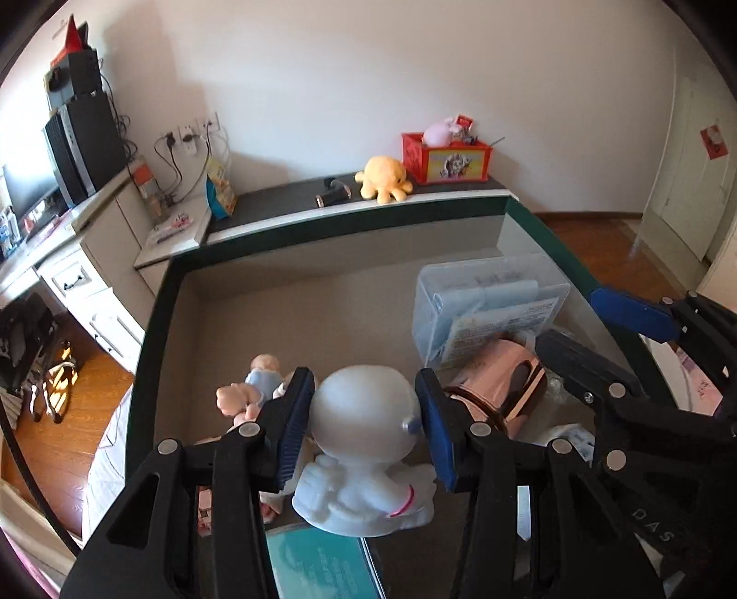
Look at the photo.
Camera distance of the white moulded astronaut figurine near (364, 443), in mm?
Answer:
84
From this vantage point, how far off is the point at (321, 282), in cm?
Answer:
22.3
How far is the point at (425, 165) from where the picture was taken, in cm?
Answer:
97.6
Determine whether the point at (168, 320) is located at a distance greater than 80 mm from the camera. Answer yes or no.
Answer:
yes
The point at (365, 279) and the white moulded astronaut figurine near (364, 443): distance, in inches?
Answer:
6.1
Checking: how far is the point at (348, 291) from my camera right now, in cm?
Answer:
21.7
